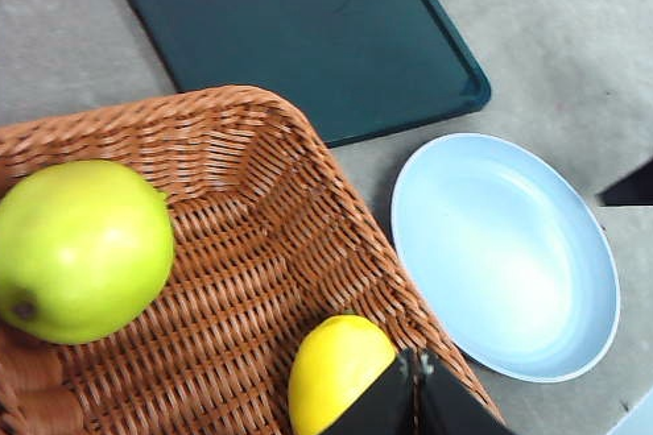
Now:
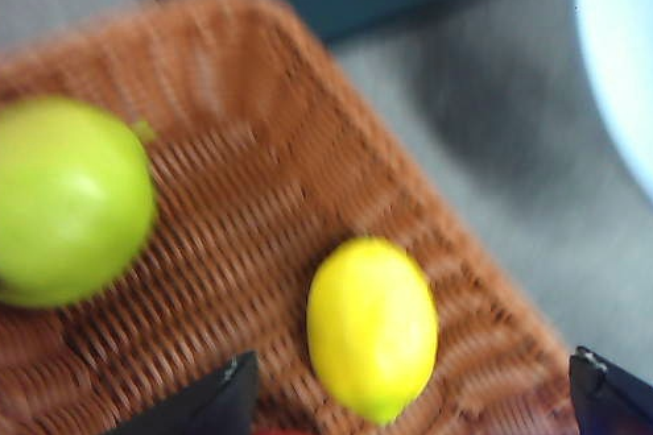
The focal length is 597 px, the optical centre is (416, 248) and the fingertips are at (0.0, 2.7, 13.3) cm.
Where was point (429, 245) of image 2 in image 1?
[401, 324]
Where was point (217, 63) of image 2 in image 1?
[229, 150]
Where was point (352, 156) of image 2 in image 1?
[342, 239]
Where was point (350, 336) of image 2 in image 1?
[335, 394]
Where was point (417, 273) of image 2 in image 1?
[390, 347]
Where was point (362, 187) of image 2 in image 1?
[346, 266]
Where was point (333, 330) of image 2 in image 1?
[319, 387]
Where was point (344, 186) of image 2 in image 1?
[330, 264]
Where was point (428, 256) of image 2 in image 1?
[399, 333]
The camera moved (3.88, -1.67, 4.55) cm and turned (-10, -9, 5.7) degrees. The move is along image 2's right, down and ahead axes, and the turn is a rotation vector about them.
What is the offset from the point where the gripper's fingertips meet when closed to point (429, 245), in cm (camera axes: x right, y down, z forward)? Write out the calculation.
In image 1: (401, 324)
Lens distortion: small
Corrected for the turn = (401, 324) rotated by (10, 9, -5.7) degrees = (498, 216)
Parallax in x = 498 - 429 = 69 px
Pixels from centre = 498 - 416 = 82 px
Depth = (focal length * move right - pixels from centre * move ahead) / parallax = (597 * 3.88 - 82 * 4.55) / 69 = (2316.36 - 373.1) / 69 = 1943.26 / 69 = 28.2 cm
Right of the camera = (x - centre x) * depth / focal length = (429 - 416) * 28.2 / 597 = 0.6 cm
Down from the camera = (y - centre y) * depth / focal length = (245 - 248) * 28.2 / 597 = -0.1 cm
Offset = (right, down, depth) - fingertips = (0.6, -0.1, 28.2) - (0.0, 2.7, 13.3) = (0.6, -2.8, 14.9) cm
Would closing now pinch that exact spot? no
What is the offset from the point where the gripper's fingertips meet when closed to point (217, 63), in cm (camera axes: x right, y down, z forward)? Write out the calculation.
In image 1: (229, 150)
Lens distortion: small
Corrected for the turn = (229, 150) rotated by (10, 9, -5.7) degrees = (309, 60)
Parallax in x = 309 - 217 = 92 px
Pixels from centre = 309 - 416 = -107 px
Depth = (focal length * move right - pixels from centre * move ahead) / parallax = (597 * 3.88 - (-107) * 4.55) / 92 = (2316.36 - (-486.85)) / 92 = 2803.21 / 92 = 30.5 cm
Right of the camera = (x - centre x) * depth / focal length = (217 - 416) * 30.5 / 597 = -10.2 cm
Down from the camera = (y - centre y) * depth / focal length = (63 - 248) * 30.5 / 597 = -9.5 cm
Offset = (right, down, depth) - fingertips = (-10.2, -9.5, 30.5) - (0.0, 2.7, 13.3) = (-10.2, -12.2, 17.2) cm
Would closing now pinch that exact spot? no
